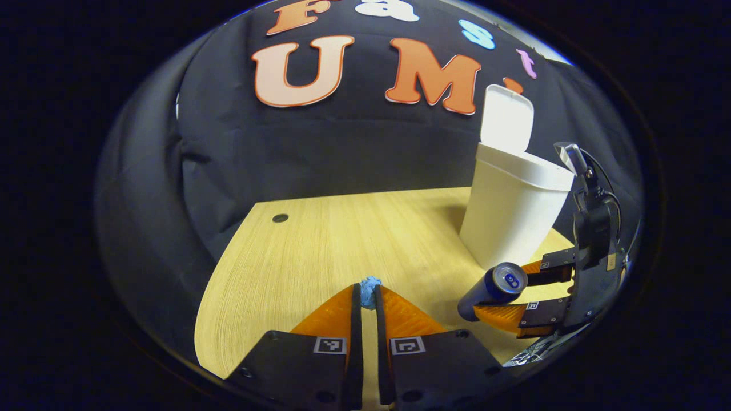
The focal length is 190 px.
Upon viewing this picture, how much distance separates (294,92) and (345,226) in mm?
482

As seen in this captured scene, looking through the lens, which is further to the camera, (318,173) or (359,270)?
(318,173)

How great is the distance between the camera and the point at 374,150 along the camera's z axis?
1.921 ft

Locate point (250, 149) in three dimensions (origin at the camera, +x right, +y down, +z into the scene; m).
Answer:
(-0.365, -0.211, 0.474)

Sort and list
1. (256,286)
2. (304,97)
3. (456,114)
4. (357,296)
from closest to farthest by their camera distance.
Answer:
(357,296) < (256,286) < (304,97) < (456,114)

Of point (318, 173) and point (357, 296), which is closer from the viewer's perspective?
point (357, 296)

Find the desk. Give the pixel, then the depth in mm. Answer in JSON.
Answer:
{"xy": [320, 240], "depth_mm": 472}

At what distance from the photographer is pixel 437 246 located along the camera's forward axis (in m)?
0.47

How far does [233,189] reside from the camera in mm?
513

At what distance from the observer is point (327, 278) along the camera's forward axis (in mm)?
359

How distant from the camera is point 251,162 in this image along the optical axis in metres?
0.50

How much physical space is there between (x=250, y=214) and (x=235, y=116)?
0.39m

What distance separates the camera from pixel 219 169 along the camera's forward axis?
1.460ft

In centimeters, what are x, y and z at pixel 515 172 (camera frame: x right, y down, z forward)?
(28.2, -7.7, 25.1)

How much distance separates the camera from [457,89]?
18.77 inches

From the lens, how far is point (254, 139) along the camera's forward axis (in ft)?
1.50

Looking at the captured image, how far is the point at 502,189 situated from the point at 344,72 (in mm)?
543

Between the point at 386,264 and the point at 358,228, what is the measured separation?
16.1cm
